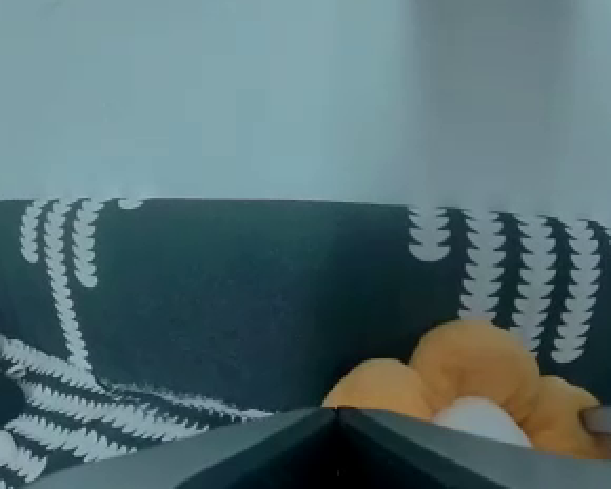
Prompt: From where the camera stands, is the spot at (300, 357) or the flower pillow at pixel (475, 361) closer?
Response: the flower pillow at pixel (475, 361)

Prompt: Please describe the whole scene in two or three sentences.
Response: A dark green fabric surface with a white leaf-like pattern stretches across the middle of the view, beneath a plain pale wall or backdrop. An orange, flower-shaped plush cushion with a white centre rests at the lower right. Parts of the dark gripper are visible along the bottom edge.

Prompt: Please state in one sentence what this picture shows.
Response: The picture shows an orange flower-shaped cushion with a white centre in front of dark fabric with a white leafy pattern, seen from just above a gripper.

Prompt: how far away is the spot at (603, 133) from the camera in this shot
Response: 11.3 inches

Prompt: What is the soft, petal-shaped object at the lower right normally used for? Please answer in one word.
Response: Cushioning

